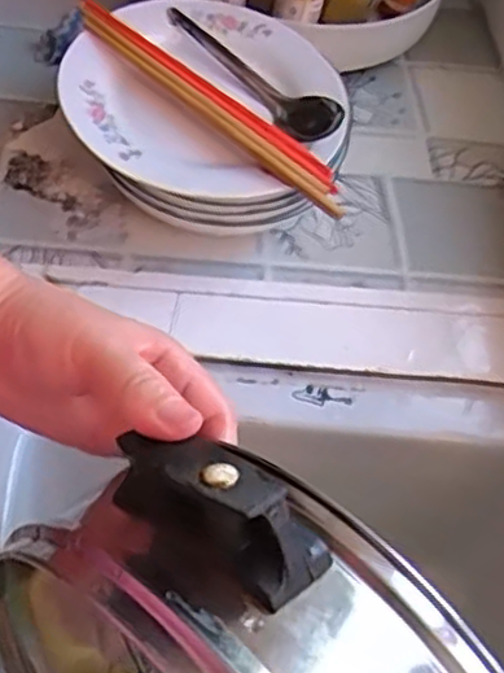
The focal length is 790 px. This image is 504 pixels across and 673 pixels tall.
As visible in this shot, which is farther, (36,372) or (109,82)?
(109,82)

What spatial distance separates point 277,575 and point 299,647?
21 mm

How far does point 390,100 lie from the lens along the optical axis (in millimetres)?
672

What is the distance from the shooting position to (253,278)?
0.547 metres

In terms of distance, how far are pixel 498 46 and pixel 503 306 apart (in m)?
0.295

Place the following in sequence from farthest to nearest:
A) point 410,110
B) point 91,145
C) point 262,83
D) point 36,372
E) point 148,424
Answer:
point 410,110 → point 262,83 → point 91,145 → point 36,372 → point 148,424

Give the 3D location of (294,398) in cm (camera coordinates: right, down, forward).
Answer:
(2.6, 3.8, 51.1)

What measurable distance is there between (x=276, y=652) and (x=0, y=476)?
0.237 m

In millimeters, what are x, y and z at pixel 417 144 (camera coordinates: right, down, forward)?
(134, -156, 645)

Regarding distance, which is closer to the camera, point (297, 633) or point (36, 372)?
point (297, 633)

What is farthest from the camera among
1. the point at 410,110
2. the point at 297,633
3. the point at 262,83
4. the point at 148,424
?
the point at 410,110

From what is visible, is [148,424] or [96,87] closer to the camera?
[148,424]

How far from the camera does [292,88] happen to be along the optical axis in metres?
0.557

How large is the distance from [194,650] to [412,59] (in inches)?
23.04

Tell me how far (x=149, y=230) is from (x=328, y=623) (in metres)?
0.348

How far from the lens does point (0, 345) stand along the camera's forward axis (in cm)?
33.0

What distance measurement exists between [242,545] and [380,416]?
0.841ft

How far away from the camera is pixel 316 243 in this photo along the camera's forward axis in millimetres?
571

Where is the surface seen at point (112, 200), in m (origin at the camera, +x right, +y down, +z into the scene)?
(-0.101, -0.098, 0.561)

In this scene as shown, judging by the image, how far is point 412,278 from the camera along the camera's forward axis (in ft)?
1.850

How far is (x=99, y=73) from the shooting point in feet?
1.723

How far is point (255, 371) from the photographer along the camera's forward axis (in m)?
0.512

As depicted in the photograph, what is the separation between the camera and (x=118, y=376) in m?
0.299
